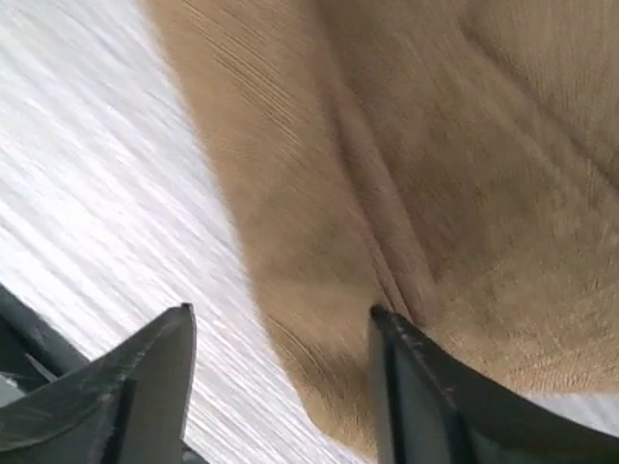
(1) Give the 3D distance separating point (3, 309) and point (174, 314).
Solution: about 132 mm
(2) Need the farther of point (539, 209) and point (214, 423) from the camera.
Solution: point (214, 423)
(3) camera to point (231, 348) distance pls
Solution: about 208 mm
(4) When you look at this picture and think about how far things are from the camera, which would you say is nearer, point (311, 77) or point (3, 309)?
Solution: point (311, 77)
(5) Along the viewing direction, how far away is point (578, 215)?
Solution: about 149 mm
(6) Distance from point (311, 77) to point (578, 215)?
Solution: about 74 mm
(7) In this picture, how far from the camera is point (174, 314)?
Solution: about 136 mm
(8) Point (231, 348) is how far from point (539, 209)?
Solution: about 111 mm
